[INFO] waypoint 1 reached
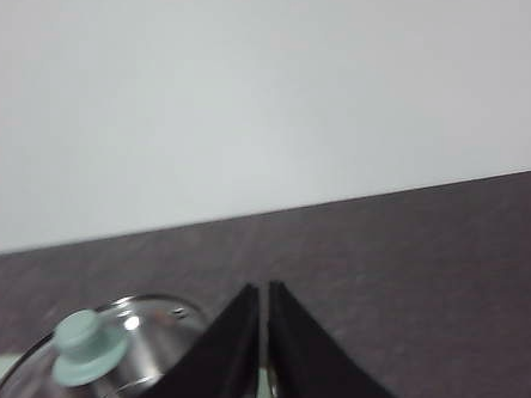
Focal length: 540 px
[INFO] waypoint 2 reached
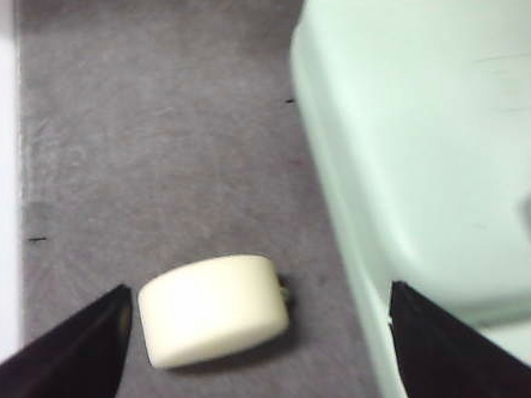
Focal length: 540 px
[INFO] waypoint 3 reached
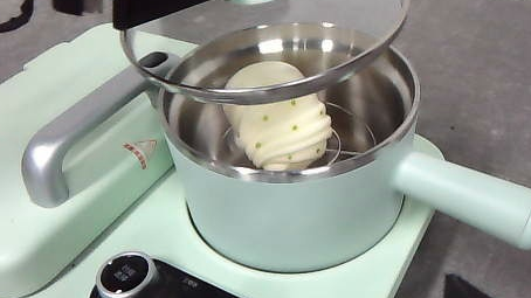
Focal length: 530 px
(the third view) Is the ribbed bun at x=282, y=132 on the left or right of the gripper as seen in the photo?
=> The ribbed bun at x=282, y=132? left.
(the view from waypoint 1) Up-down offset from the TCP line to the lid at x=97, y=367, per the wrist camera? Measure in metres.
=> You need 0.159 m down.
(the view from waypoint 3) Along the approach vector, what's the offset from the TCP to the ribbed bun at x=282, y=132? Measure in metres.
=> 0.201 m more.
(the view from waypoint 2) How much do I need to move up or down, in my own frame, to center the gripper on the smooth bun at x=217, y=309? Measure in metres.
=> Roughly 0.061 m down.
